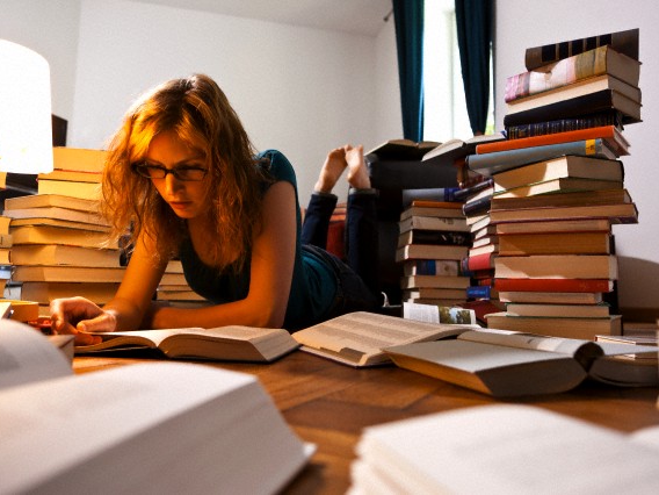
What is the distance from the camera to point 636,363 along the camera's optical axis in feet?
2.20

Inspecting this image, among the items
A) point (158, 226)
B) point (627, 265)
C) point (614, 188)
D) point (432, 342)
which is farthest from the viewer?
point (627, 265)

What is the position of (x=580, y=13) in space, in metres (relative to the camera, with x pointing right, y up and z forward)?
(1.00, 0.93, 2.08)

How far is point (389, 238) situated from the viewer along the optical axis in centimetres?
239

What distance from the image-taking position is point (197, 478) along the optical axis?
10.8 inches

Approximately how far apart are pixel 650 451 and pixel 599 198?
1.02m

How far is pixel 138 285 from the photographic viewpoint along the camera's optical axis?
1311 millimetres

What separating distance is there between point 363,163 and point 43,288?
121 cm

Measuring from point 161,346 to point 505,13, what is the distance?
8.63ft

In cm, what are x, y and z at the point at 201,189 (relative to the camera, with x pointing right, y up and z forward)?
(-29, 13, 117)

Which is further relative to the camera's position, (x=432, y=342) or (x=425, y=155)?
(x=425, y=155)

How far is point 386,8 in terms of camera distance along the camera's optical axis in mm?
4222

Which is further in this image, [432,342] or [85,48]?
[85,48]

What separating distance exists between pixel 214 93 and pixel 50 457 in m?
1.10

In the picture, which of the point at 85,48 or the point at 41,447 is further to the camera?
the point at 85,48

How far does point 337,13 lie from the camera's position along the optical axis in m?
4.33

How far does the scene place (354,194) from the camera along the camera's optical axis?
2.06m

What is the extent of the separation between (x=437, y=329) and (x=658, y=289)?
4.14ft

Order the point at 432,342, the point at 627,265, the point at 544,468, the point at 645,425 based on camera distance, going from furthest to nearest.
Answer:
the point at 627,265 > the point at 432,342 > the point at 645,425 > the point at 544,468

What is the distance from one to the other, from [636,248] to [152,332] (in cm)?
166

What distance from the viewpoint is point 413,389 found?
645 mm

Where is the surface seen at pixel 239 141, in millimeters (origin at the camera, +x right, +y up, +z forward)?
(-214, 253, 1237)

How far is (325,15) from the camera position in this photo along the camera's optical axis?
14.4 ft
